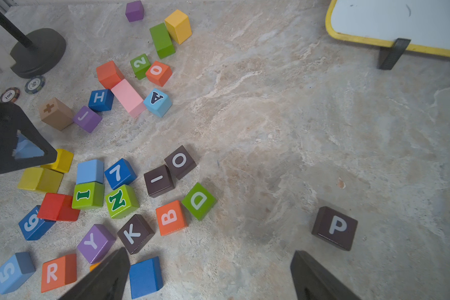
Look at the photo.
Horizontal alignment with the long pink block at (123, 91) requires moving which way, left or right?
That's left.
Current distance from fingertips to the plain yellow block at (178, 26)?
I estimate 32.6 cm.
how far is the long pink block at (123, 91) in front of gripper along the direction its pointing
22.9 cm or so.
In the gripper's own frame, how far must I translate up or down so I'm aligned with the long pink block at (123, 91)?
You'd move 5.8 cm up.
